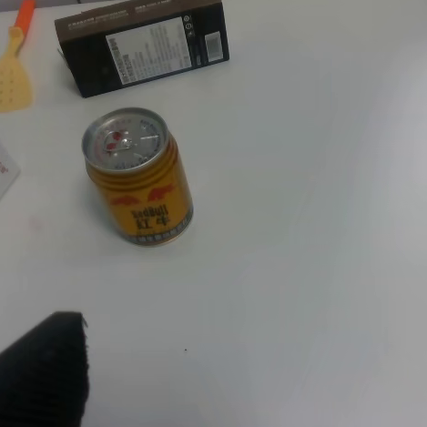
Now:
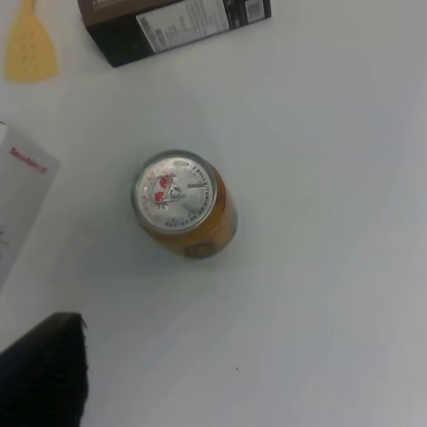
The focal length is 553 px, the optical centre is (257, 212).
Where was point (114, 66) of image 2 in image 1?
[84, 96]
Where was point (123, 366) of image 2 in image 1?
hidden
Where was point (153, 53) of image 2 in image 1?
[121, 85]
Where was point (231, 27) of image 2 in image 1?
[193, 65]
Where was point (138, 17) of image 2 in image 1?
[108, 38]
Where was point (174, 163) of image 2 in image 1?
[129, 120]
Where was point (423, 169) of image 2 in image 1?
[373, 164]
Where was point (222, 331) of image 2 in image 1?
[172, 312]
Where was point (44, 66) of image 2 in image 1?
[18, 99]
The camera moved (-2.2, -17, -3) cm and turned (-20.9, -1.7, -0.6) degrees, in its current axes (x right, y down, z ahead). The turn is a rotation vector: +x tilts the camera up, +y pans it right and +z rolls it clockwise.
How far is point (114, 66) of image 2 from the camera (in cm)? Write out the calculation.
Same point in image 1: (84, 96)
Lens distortion: small
Without the rotation = (84, 96) rotated by (20.9, 1.7, 0.6) degrees = (78, -143)
Disparity in y = -143 - 66 = -209 px
Pixels from centre = -143 - 212 = -355 px
Depth = (focal length * move down - pixels from centre * move ahead) / disparity = (553 * (-17) - (-355) * (-3)) / (-209) = (-9401 - 1065) / (-209) = -10466 / (-209) = 50.1 cm
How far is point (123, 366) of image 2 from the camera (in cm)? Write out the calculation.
Same point in image 1: hidden, so can't triangulate
Estimated depth ≈ 43.2 cm
